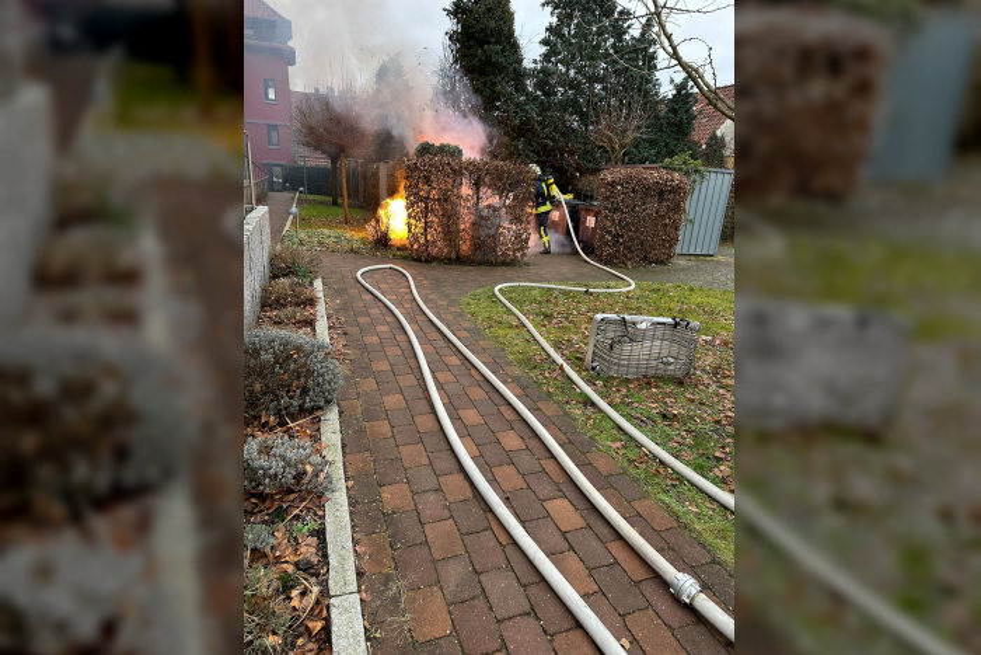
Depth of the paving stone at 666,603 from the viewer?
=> 4.8 ft
